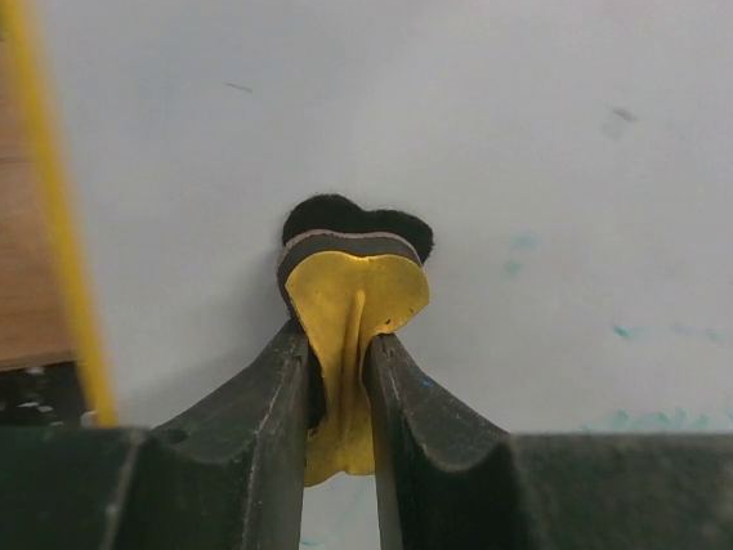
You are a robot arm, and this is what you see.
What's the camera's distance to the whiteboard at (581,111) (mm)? The z-distance from the camera to the whiteboard at (581,111) is 145 millimeters.
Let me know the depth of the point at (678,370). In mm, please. The distance between the lens and the point at (678,370) is 203 millimeters.
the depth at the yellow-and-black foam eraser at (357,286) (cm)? The estimated depth of the yellow-and-black foam eraser at (357,286) from the camera is 12.8 centimeters.
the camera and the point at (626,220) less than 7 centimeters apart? Nope
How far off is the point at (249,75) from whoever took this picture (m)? Measured from the camera, the point at (249,75) is 0.121 meters away.
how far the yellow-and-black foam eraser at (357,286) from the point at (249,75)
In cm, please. Between the yellow-and-black foam eraser at (357,286) and the point at (249,75), the distance is 5.3 centimeters.
